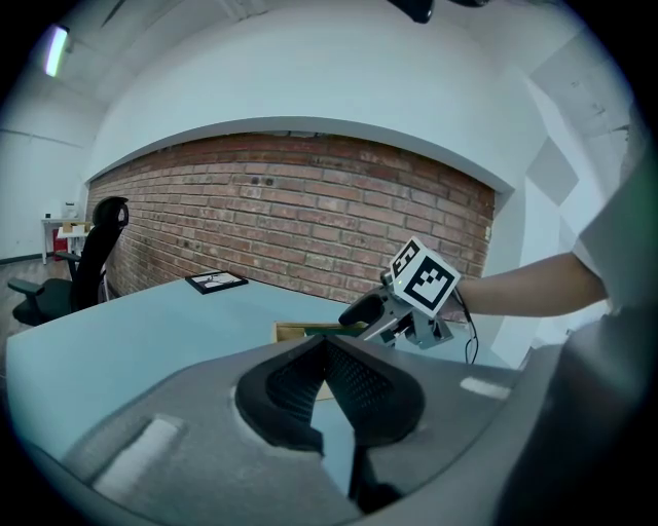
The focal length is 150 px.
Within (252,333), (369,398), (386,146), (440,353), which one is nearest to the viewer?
(369,398)

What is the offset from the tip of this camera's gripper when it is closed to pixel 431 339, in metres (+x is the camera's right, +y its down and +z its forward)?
(0.148, 0.065, 0.085)

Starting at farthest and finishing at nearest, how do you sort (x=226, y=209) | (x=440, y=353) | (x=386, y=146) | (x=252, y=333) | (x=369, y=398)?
(x=226, y=209) → (x=386, y=146) → (x=440, y=353) → (x=252, y=333) → (x=369, y=398)

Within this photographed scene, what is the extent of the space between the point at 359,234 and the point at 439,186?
1.368 ft

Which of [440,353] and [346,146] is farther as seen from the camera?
[346,146]

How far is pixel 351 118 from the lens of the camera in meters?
0.41

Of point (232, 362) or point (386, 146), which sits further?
point (386, 146)

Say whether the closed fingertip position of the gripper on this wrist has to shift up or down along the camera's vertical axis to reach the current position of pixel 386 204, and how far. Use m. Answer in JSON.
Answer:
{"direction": "up", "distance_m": 0.278}

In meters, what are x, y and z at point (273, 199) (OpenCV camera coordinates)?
(-0.225, -0.259, 0.608)

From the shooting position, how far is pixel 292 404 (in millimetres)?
68

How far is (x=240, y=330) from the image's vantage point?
12.85 inches

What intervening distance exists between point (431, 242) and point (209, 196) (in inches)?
41.39

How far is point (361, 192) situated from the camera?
1.892ft

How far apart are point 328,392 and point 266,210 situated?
0.65m

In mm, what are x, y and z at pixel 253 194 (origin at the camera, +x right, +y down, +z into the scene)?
(-324, -293, 612)

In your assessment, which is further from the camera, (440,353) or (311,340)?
(440,353)

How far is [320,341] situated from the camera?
99 millimetres

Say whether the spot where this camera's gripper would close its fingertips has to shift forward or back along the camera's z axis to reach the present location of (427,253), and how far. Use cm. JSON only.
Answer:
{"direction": "forward", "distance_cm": 5.1}

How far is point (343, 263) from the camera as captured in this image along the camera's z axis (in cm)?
61.8

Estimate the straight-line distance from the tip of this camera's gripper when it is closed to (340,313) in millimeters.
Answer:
447

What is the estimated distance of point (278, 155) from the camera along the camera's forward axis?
1.907 ft

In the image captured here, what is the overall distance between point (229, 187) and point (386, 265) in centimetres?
78.2

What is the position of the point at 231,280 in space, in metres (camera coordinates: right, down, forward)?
(-0.387, 0.080, 0.570)

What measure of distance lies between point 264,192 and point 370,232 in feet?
1.56

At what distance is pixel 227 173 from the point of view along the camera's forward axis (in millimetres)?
608

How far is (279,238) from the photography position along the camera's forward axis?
62.7 cm

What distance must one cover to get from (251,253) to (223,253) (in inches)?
6.21
